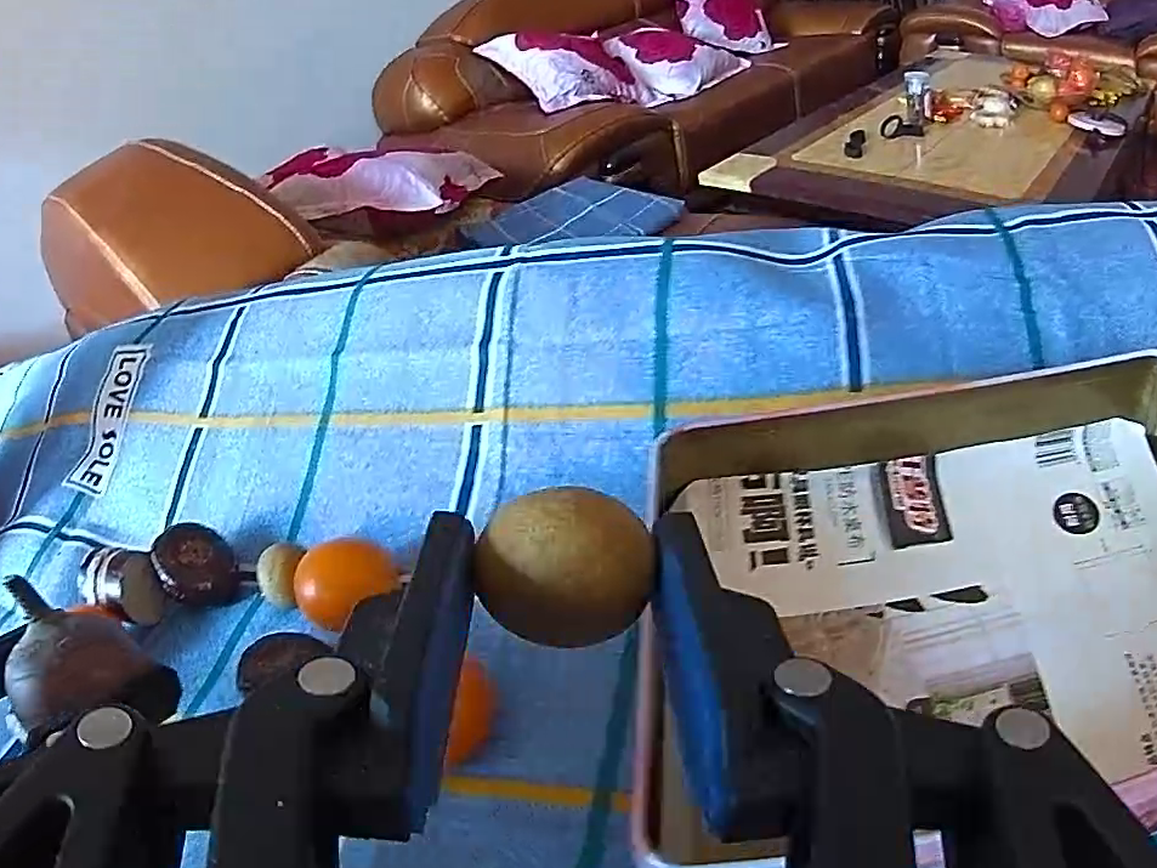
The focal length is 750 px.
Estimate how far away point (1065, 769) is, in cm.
5.6
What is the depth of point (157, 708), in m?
0.170
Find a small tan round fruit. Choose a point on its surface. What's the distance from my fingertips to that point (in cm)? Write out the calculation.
Where the fingertips would meet: pixel (560, 546), depth ≈ 12.9 cm
Small tan round fruit: pixel (562, 565), depth ≈ 10.8 cm
Forward = object depth - fingertip depth = 10.8 - 12.9 = -2.1 cm
Right of the fingertips ≈ 0.0 cm
Down from the fingertips ≈ -0.3 cm
Straight-line distance = √(forward² + right² + down²) = √((-2.1)² + 0.0² + (-0.3)²) = 2.1 cm
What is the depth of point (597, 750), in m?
0.196
